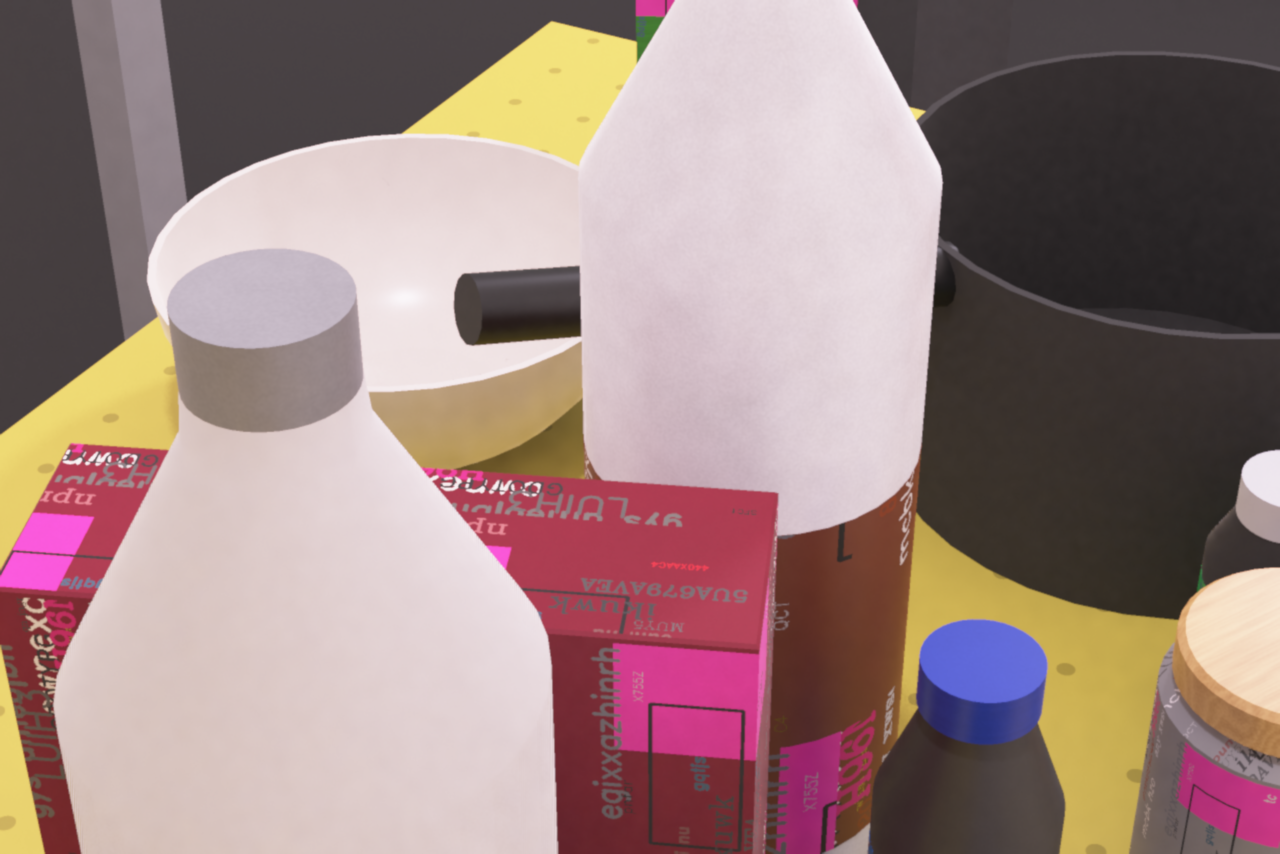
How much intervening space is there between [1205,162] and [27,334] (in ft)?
5.99

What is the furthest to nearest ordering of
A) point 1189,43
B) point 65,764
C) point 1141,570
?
point 1189,43 > point 1141,570 > point 65,764

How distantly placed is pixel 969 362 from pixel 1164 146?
180mm

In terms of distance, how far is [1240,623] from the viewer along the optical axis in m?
0.63

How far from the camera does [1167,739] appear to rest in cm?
63.6

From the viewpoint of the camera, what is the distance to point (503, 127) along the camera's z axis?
1077mm

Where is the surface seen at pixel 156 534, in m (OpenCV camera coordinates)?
(-0.080, 0.018, 0.383)

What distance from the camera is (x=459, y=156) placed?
0.92 metres

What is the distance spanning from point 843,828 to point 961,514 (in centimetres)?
19.2

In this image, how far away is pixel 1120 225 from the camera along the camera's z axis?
919 mm

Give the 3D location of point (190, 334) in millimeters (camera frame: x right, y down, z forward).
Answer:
(-70, -14, 362)

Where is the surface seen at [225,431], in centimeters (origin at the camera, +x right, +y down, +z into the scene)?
(-6.6, 0.1, 36.9)

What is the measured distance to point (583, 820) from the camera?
51.5 cm

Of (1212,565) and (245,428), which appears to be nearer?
(245,428)

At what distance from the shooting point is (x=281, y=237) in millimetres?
915

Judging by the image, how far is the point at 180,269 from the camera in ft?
2.85

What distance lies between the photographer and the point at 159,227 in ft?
6.75

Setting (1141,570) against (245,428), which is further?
(1141,570)

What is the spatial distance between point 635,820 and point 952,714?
8.2cm

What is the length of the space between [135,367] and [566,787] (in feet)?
1.49

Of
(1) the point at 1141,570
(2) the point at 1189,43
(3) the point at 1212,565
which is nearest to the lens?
(3) the point at 1212,565

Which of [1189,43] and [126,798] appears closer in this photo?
[126,798]

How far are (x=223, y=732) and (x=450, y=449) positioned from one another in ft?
1.41
